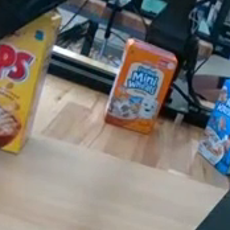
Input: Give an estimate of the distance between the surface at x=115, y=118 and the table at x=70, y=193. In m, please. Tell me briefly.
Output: I get 0.291 metres.
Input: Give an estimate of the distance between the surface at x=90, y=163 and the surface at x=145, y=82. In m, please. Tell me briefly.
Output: I get 0.230 metres.
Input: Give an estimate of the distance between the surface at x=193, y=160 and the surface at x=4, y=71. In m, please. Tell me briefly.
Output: I get 0.326 metres.
